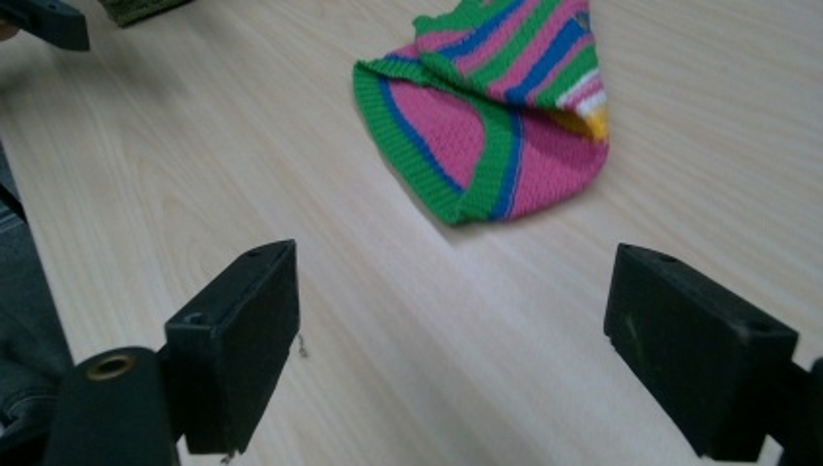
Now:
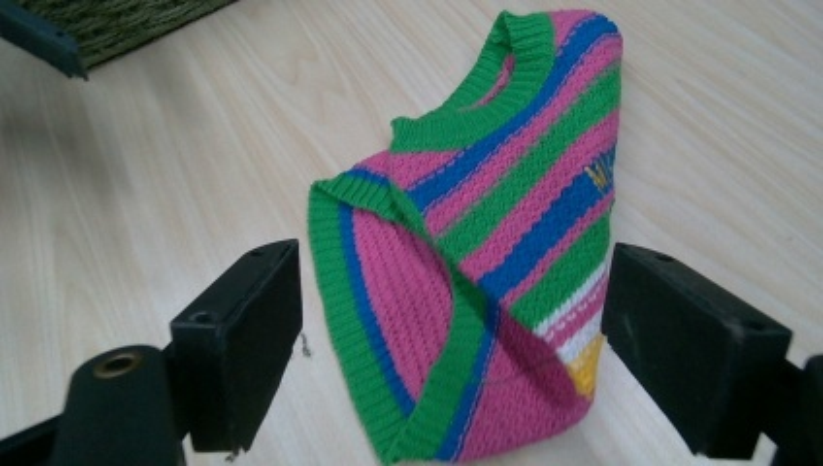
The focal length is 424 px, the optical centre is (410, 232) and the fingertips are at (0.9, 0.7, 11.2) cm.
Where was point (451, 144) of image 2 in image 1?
[464, 25]
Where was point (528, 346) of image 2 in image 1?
[550, 140]
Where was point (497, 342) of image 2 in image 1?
[525, 142]
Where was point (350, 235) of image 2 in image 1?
[390, 98]
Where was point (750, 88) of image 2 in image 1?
out of view
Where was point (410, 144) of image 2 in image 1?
[432, 28]
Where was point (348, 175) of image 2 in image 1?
[382, 60]
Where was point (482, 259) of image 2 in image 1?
[504, 83]
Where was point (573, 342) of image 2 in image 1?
[588, 101]
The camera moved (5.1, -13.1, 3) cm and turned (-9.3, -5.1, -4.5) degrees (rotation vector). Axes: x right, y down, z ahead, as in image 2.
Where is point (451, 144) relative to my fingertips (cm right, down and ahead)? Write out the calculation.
Match in image 1: (464, 25)
Lens distortion: small
Corrected for the turn = (464, 25) rotated by (9.3, 5.1, 4.5) degrees = (532, -66)
Shift in y = -66 - 144 = -210 px
Pixels from centre = -66 - 232 = -298 px
Depth = (focal length · move down - pixels from centre · move ahead) / shift = (424 · (-13.1) - (-298) · 3) / (-210) = (-5554.4 - (-894)) / (-210) = -4660.4 / (-210) = 22.2 cm
Right of the camera = (x - centre x) · depth / focal length = (451 - 410) · 22.2 / 424 = 2.1 cm
Down from the camera = (y - centre y) · depth / focal length = (144 - 232) · 22.2 / 424 = -4.6 cm
From the fingertips = (right, down, depth) - fingertips = (2.1, -4.6, 22.2) - (0.9, 0.7, 11.2) = (1.2, -5.3, 11.0) cm
If I closed now, would that point be between the fingertips? no
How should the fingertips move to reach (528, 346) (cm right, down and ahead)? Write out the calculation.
Match in image 1: (550, 140)
Lens distortion: small
Corrected for the turn = (550, 140) rotated by (9.3, 5.1, 4.5) degrees = (612, 74)
Shift in y = 74 - 346 = -272 px
Pixels from centre = 74 - 232 = -158 px
Depth = (focal length · move down - pixels from centre · move ahead) / shift = (424 · (-13.1) - (-158) · 3) / (-272) = (-5554.4 - (-474)) / (-272) = -5080.4 / (-272) = 18.7 cm
Right of the camera = (x - centre x) · depth / focal length = (528 - 410) · 18.7 / 424 = 5.2 cm
Down from the camera = (y - centre y) · depth / focal length = (346 - 232) · 18.7 / 424 = 5.0 cm
From the fingertips = (right, down, depth) - fingertips = (5.2, 5.0, 18.7) - (0.9, 0.7, 11.2) = (4.3, 4.3, 7.5) cm
If I closed now, would that point be between the fingertips? no
